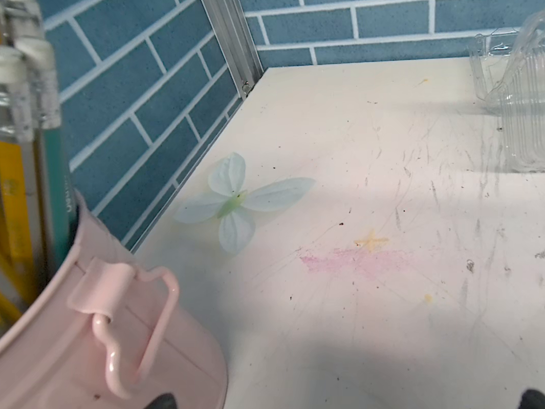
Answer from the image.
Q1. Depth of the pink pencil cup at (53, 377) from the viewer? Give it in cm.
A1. Around 11.6 cm

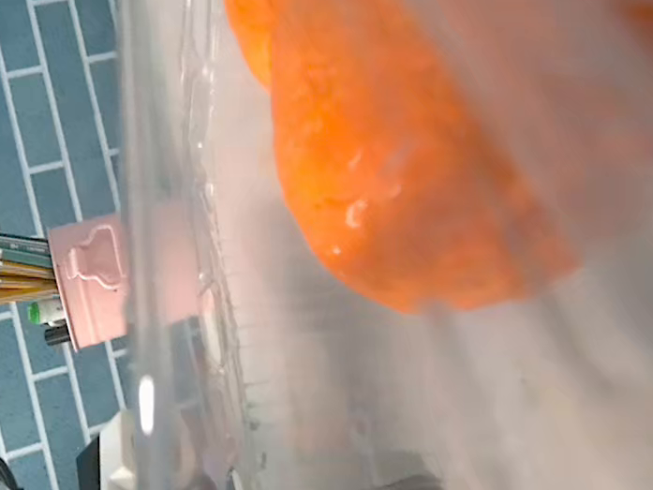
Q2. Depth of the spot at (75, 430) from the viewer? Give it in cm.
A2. Around 58.6 cm

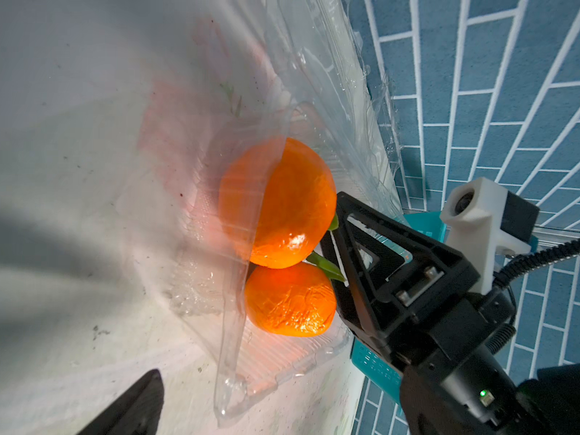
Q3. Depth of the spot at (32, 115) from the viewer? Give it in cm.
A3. Around 7.8 cm

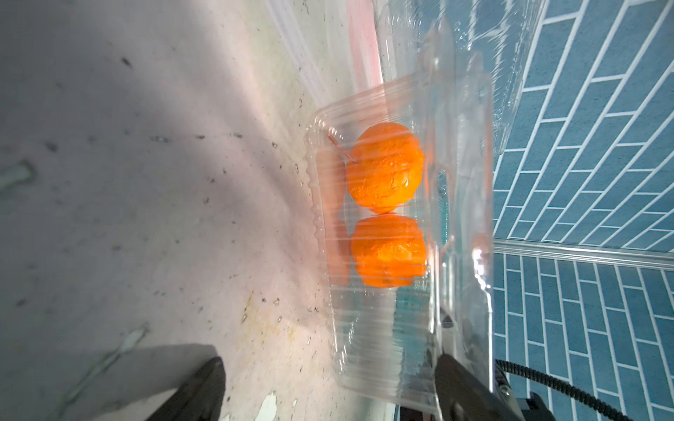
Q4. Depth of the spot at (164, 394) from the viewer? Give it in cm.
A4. Around 7.6 cm

